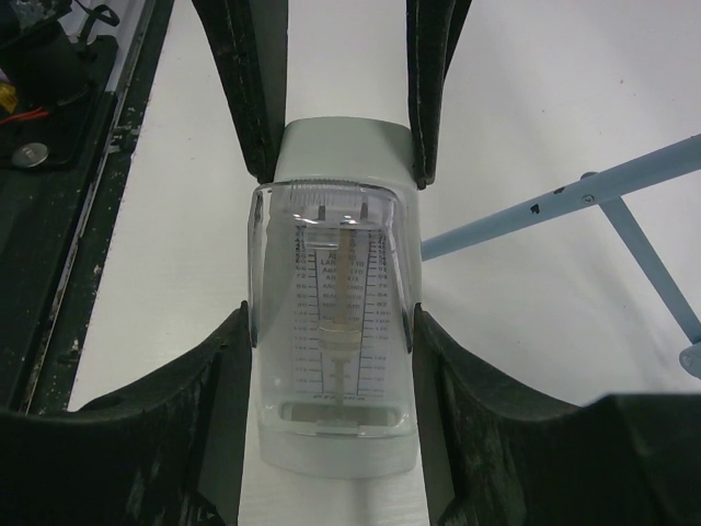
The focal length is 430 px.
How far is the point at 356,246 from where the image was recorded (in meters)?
0.112

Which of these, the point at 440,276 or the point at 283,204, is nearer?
the point at 283,204

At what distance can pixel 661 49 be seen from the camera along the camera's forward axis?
0.501 metres

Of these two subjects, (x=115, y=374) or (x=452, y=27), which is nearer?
(x=452, y=27)

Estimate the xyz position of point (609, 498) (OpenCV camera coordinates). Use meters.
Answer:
(0.024, 0.022, 0.040)

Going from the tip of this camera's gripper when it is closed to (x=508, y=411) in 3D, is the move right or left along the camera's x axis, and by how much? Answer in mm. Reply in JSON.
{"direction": "right", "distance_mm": 30}

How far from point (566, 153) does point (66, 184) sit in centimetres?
45.1

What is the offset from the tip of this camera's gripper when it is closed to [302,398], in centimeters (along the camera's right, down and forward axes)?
(-1.3, 3.1, 1.5)

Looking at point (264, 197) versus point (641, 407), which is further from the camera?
point (264, 197)

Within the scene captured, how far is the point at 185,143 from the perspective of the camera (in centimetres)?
39.5

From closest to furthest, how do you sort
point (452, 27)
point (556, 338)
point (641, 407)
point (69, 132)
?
point (641, 407)
point (452, 27)
point (556, 338)
point (69, 132)

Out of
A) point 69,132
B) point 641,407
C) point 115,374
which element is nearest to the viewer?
point 641,407

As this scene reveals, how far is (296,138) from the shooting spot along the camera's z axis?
4.50 inches

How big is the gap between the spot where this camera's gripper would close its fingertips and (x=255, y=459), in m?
0.151

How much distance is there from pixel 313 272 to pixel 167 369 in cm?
4.4

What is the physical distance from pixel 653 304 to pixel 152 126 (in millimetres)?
454

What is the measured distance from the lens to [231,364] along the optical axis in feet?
0.353

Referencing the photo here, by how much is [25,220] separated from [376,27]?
415mm

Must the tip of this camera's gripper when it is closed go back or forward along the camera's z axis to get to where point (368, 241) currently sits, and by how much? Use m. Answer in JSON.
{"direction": "back", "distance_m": 0.037}

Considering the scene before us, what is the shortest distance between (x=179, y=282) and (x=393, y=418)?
210 millimetres

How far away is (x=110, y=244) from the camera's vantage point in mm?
342

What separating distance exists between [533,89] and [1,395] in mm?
529

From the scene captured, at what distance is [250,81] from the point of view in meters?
0.101

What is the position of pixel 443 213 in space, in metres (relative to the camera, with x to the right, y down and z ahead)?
(0.074, -0.043, 0.358)

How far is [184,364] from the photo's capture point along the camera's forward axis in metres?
0.098

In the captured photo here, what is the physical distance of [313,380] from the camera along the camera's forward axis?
0.510 feet

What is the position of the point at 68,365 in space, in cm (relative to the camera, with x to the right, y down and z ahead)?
(-19.4, 6.8, 28.9)
